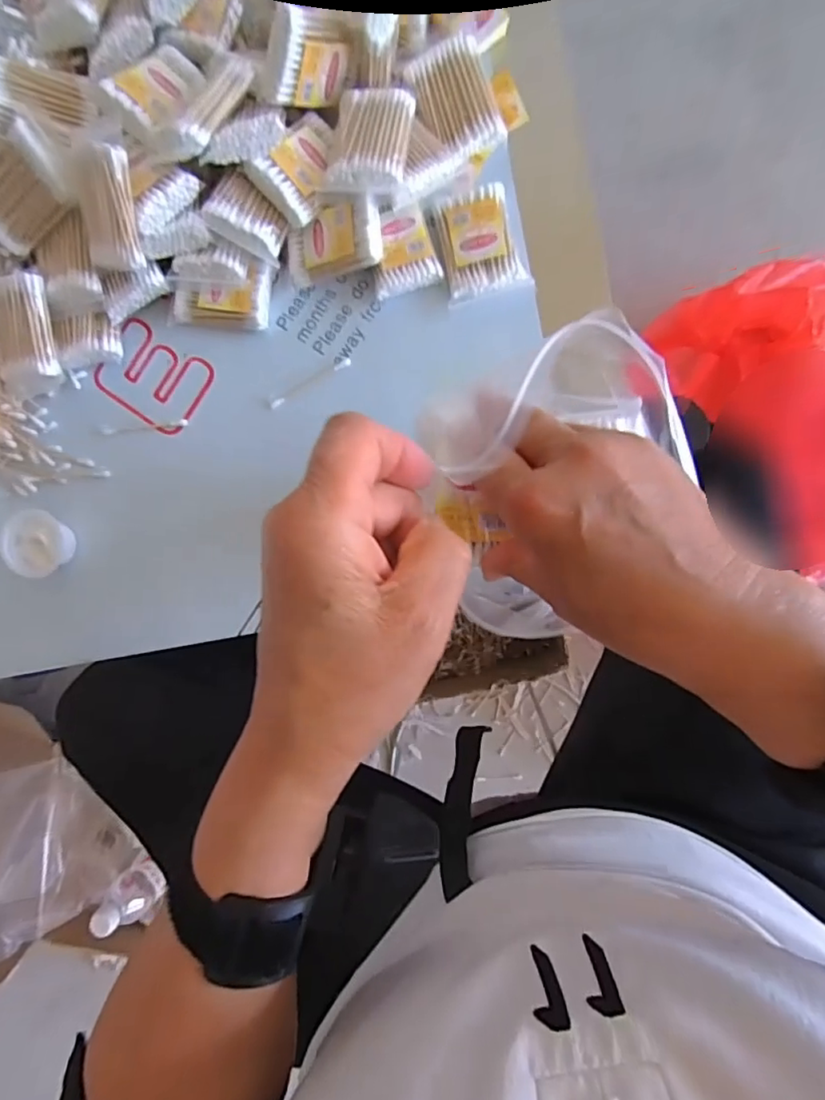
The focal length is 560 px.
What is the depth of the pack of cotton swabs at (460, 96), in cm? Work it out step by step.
Endpoints: (432, 46), (476, 154)
Real size: about 8.8 cm
Size in pixels = sqrt((476 - 432)^2 + (154 - 46)^2) = 117 px
Depth = focal length * real size / size in pixels = 560 * 8.8 / 117 = 42.1 cm
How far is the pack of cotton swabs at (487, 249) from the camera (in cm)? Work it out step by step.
Endpoints: (463, 195), (492, 292)
Real size: about 7.8 cm
Size in pixels = sqrt((492 - 463)^2 + (292 - 195)^2) = 101 px
Depth = focal length * real size / size in pixels = 560 * 7.8 / 101 = 43.2 cm
